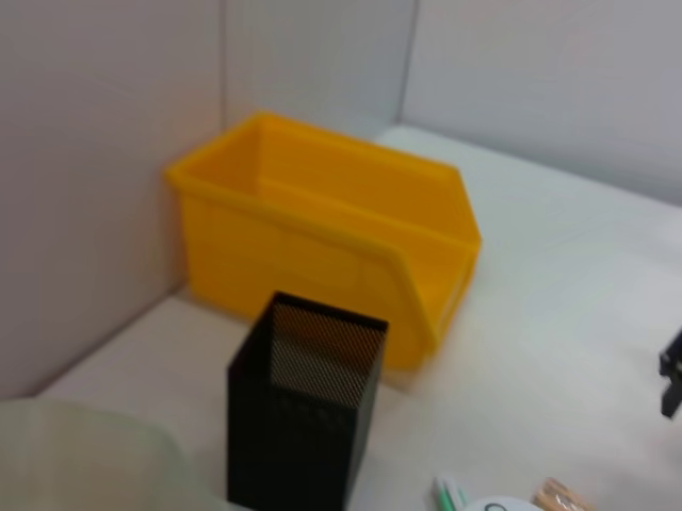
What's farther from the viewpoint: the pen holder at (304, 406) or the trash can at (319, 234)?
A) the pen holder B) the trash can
B
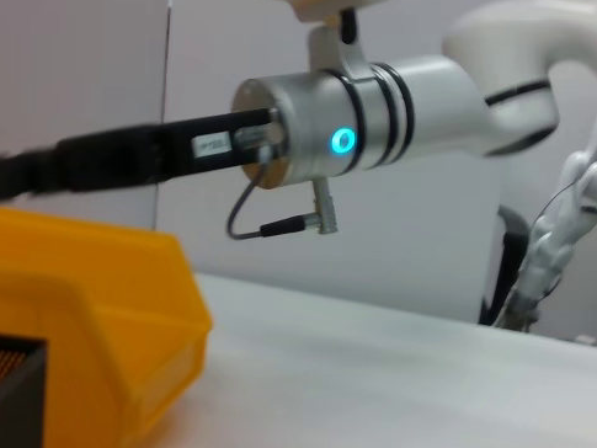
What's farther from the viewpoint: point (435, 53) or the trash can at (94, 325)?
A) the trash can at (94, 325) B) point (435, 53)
B
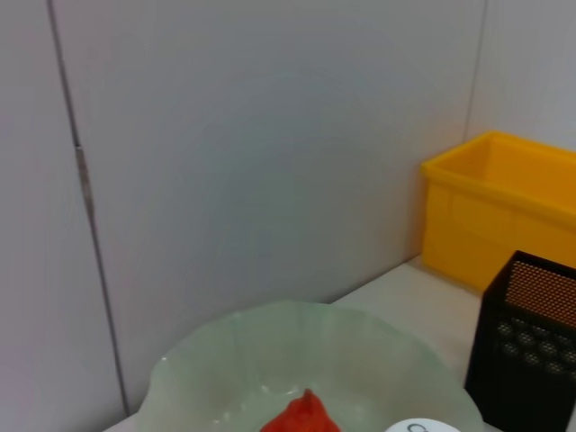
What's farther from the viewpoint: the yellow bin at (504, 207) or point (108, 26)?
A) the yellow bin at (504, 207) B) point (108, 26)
A
